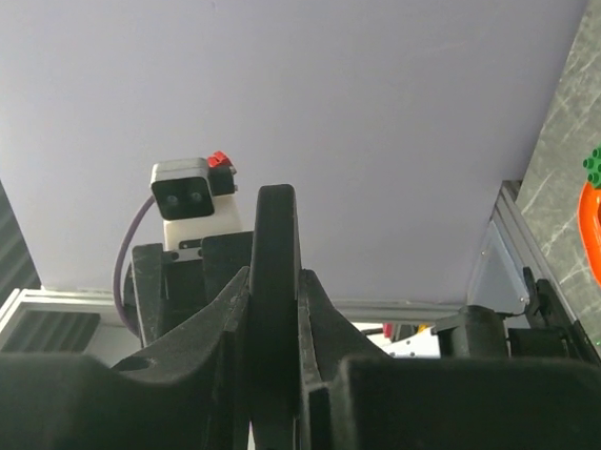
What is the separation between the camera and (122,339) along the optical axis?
361.0cm

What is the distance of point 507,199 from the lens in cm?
72.8

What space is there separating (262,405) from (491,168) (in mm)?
704

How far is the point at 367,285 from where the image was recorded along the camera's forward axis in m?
0.907

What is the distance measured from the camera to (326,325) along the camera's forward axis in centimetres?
9.4

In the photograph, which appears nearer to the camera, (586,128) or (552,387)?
(552,387)

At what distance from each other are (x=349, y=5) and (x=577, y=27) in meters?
0.296

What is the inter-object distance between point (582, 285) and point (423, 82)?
33.3cm

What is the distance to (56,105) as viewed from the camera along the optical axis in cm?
70.0

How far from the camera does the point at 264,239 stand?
0.449ft

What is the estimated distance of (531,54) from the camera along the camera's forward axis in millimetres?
611

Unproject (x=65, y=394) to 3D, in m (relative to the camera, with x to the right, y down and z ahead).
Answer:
(-0.017, 0.012, 0.032)

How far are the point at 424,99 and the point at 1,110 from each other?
2.158 ft

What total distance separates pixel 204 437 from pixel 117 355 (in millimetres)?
3823

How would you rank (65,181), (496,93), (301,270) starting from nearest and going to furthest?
(301,270) < (496,93) < (65,181)

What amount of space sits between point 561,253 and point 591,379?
62.5 centimetres

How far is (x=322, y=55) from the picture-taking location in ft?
2.060

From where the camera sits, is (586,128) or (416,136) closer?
(586,128)

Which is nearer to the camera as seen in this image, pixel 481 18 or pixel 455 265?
pixel 481 18

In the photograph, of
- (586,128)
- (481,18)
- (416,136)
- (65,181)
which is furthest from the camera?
(65,181)

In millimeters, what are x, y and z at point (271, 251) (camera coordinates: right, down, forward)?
(-9, 8, 133)

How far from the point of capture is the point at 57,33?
0.629 meters

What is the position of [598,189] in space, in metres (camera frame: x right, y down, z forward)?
(0.272, -0.032, 0.415)
